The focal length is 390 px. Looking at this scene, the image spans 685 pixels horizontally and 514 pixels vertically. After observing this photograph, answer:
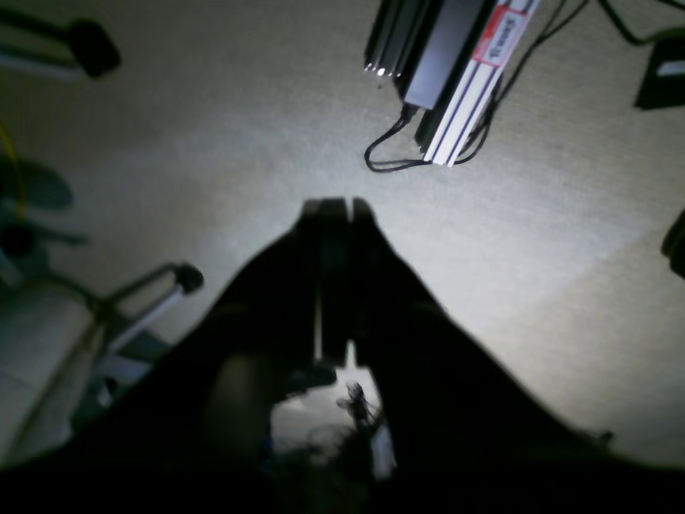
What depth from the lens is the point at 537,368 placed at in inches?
52.04

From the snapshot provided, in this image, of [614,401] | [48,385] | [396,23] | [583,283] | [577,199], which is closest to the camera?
[396,23]

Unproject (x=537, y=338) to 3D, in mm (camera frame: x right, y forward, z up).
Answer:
(610, 1218, -254)

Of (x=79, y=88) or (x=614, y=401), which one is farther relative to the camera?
(x=614, y=401)

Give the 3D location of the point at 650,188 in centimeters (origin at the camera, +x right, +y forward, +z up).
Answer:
(68.9, 87.4, 15.3)

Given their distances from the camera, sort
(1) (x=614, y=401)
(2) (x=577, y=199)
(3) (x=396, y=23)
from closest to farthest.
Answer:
(3) (x=396, y=23), (2) (x=577, y=199), (1) (x=614, y=401)

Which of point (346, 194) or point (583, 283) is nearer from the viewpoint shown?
point (346, 194)

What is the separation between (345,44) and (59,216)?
0.773 meters

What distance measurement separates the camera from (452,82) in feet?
2.187

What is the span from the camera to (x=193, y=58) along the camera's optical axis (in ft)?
2.269

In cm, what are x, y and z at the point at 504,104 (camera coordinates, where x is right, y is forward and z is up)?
(31.0, 75.2, 29.3)

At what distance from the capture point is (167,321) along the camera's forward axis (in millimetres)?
1152

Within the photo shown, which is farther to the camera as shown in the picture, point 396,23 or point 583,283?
point 583,283

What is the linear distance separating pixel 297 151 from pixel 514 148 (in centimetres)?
45.1

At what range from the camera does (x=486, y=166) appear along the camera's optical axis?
839 mm

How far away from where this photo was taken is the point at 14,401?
0.678 m

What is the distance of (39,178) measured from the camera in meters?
0.848

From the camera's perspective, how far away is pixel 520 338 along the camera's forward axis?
122.3 centimetres

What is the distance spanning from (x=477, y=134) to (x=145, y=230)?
79.2cm

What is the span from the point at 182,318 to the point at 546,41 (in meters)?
1.103

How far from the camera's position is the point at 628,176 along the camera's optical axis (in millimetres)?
856

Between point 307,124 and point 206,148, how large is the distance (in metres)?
0.219

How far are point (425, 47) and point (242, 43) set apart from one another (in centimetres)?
31.4
